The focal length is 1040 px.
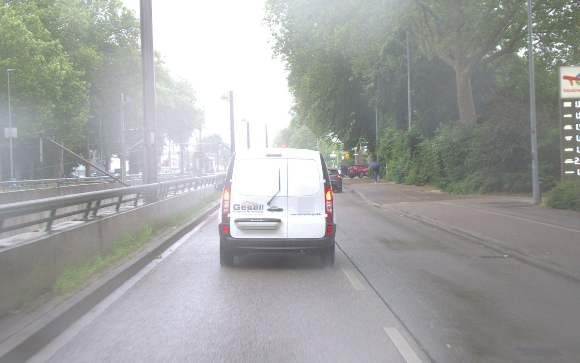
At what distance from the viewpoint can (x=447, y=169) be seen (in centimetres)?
5130

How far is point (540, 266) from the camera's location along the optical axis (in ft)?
53.3

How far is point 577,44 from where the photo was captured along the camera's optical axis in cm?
5343

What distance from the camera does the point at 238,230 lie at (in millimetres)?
14621

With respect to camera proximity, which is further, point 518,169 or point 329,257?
point 518,169

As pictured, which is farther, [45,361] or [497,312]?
[497,312]

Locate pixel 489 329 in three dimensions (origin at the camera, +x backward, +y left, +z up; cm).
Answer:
(-1019, -198, -148)

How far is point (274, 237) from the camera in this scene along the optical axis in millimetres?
14594

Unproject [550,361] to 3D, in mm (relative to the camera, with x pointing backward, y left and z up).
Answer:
(-8381, -2129, -1472)

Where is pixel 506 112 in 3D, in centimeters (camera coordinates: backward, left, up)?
(-4467, -943, 281)

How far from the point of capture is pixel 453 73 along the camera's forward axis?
5362cm

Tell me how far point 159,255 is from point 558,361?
29.3ft

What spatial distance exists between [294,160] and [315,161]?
300mm

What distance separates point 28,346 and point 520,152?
35717 mm

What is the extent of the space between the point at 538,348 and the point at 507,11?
4125 cm

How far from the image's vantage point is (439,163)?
2408 inches

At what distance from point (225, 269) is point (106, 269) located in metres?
1.90

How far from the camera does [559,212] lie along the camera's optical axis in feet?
93.0

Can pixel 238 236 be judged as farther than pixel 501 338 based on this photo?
Yes

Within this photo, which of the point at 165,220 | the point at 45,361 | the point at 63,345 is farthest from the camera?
the point at 165,220

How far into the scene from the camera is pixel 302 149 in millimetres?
14741

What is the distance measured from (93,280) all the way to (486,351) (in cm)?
530

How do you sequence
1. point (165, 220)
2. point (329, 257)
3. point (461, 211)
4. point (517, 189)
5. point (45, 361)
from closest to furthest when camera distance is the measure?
point (45, 361) → point (329, 257) → point (165, 220) → point (461, 211) → point (517, 189)
